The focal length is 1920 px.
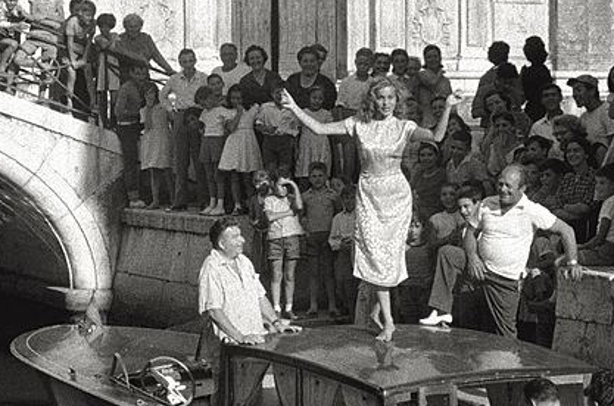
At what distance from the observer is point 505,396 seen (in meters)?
9.69

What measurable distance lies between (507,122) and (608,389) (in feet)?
16.8

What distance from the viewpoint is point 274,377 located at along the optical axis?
10228 millimetres

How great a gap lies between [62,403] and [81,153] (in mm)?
5908

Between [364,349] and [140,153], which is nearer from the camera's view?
[364,349]

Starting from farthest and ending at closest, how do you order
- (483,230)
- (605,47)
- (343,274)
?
(605,47) > (343,274) > (483,230)

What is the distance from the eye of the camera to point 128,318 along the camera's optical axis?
1827 cm

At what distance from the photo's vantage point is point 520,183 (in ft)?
38.6

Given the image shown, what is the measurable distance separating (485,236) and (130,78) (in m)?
6.60

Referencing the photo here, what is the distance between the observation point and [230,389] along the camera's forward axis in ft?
34.6

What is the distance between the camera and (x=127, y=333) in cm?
1363

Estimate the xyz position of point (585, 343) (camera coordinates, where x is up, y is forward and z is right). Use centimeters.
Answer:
(-86, 1200, 170)

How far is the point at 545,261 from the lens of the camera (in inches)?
494

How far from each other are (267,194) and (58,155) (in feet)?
11.7

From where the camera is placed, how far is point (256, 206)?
15.6 metres

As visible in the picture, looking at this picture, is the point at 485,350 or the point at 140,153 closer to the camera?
the point at 485,350

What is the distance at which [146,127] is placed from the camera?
58.1ft

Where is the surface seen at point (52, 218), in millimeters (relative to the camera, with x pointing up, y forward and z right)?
(-150, 18201, -2420)

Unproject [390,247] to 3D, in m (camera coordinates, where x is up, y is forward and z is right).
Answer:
(-0.28, 12.25, 0.53)

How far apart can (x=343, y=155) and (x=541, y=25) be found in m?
7.37

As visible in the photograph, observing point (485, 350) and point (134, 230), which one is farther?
point (134, 230)

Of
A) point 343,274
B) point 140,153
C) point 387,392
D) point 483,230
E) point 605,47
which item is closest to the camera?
point 387,392

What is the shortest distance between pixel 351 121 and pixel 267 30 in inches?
367
